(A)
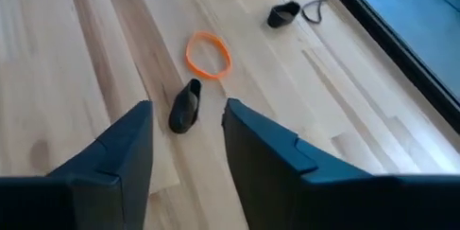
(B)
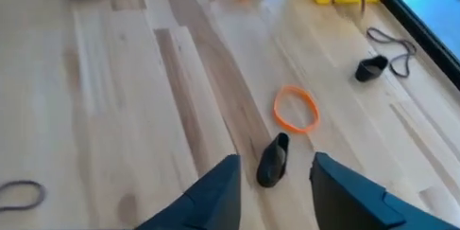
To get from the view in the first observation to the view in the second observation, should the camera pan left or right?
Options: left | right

left

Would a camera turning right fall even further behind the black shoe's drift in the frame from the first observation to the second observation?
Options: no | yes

no

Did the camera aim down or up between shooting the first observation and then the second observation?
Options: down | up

up

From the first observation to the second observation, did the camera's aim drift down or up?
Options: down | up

up

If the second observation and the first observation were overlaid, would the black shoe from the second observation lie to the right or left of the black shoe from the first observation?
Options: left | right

right

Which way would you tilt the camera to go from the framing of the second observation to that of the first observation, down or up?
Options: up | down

down

